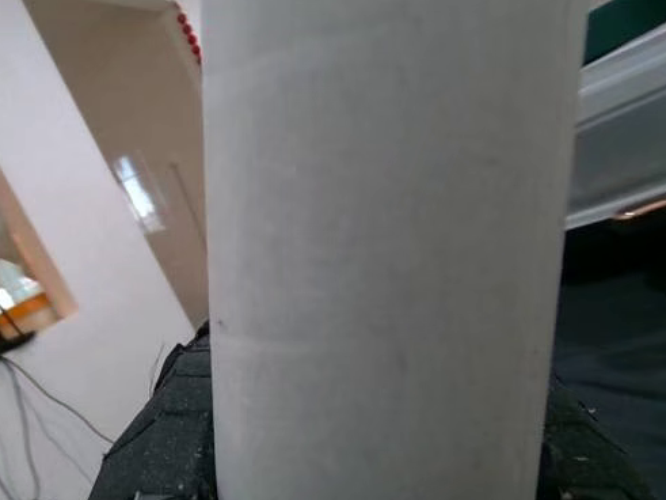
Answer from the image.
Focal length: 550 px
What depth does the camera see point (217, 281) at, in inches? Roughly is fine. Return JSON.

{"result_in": 2}

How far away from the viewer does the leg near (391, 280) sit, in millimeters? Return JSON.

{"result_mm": 52}

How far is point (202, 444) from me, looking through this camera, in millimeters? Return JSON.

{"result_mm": 63}

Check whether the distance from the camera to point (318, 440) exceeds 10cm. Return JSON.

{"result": false}

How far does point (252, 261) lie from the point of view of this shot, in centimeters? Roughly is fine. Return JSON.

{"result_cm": 6}

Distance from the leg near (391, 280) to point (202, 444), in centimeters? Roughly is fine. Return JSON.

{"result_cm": 3}

